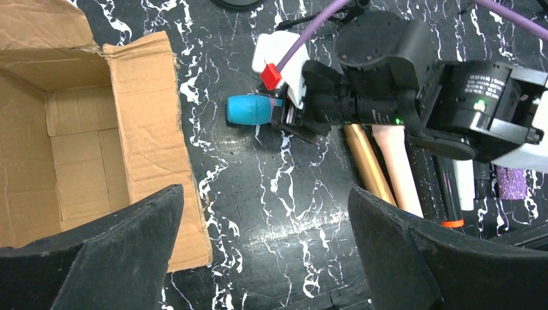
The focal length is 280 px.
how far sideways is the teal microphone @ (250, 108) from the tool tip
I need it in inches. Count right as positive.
-0.9
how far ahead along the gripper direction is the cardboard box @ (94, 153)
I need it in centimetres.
17.3
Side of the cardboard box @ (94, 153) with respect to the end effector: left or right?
left
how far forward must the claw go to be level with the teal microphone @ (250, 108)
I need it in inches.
8.9
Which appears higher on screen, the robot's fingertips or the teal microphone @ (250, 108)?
the teal microphone @ (250, 108)
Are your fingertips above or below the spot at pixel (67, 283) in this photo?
above
